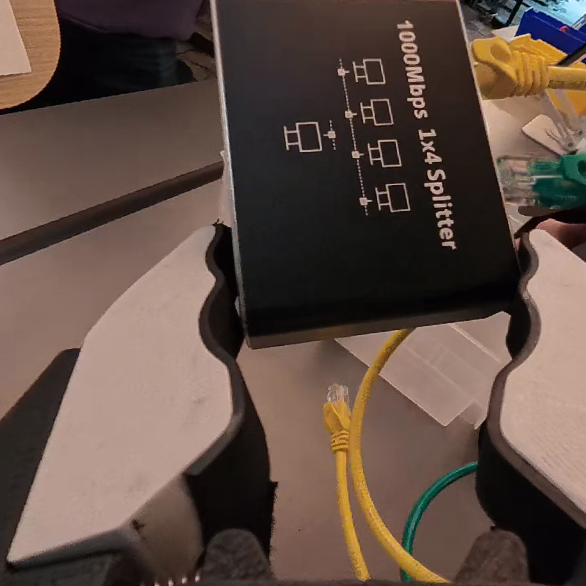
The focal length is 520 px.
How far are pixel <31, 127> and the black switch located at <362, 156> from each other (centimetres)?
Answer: About 53.4 centimetres
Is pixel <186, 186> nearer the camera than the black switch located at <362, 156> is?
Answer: No
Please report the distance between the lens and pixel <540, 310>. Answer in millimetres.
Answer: About 90 millimetres
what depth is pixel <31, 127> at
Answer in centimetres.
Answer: About 55.5 centimetres
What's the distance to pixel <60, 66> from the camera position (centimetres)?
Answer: About 69.5 centimetres
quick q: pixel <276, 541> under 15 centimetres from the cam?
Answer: No
